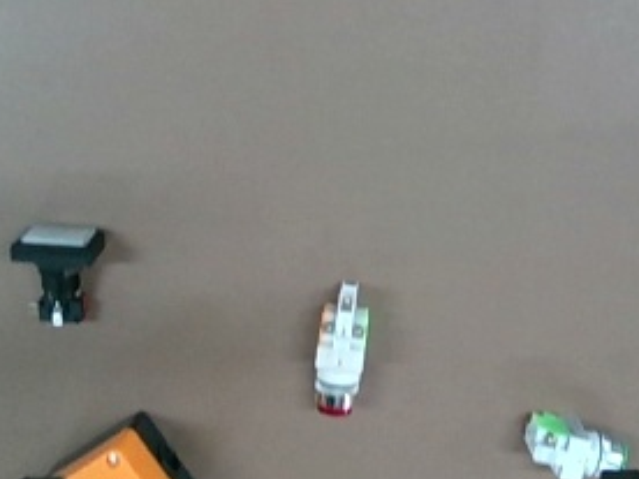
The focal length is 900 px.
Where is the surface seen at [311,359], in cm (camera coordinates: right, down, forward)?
(-0.4, 7.9, 61.2)

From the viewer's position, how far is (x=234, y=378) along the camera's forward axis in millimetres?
618

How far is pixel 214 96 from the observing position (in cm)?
58.0

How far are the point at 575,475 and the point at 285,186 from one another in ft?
0.862

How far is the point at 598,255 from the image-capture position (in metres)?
0.584

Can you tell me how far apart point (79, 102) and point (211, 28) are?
0.322ft

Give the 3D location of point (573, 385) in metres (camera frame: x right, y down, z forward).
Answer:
(0.171, 0.098, 0.603)

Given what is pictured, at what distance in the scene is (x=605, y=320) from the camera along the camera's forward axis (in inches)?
23.34

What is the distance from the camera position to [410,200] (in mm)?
585

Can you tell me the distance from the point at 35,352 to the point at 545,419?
1.119 ft

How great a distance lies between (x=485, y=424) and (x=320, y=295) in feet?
0.467

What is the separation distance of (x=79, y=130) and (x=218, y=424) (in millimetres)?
216

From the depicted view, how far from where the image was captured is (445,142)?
57.5 centimetres

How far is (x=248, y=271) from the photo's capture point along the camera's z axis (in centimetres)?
60.3

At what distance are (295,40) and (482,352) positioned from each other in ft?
0.790

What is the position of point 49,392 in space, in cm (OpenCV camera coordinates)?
(-17.9, 10.1, 62.9)

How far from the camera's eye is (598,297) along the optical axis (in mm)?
590

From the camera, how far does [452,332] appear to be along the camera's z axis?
1.973ft
